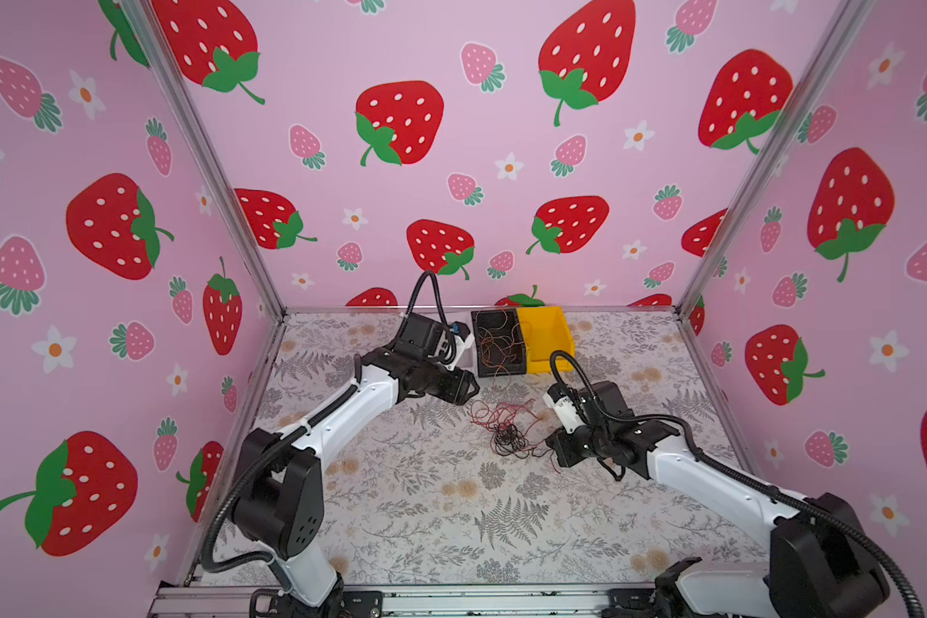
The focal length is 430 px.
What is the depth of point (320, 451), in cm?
48.3
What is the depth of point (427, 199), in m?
1.01
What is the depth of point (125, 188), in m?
0.71
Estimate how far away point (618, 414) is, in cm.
67.8
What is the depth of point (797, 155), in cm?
87.7
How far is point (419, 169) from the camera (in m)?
0.95
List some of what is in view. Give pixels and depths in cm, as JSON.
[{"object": "black plastic storage bin", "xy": [510, 338], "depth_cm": 109.8}]
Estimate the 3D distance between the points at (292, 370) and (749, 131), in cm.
117.7
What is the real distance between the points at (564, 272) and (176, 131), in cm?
93.5
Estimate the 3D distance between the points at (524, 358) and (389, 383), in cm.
52.4
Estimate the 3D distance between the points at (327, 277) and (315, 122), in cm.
41.6
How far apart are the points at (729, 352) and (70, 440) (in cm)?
132.2
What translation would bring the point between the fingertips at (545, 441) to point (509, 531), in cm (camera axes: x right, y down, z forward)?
-7.7, 17.4, -2.5
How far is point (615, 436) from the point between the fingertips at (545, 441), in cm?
22.0
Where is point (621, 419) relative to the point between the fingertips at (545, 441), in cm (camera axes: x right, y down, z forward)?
8.1, -7.7, -19.6
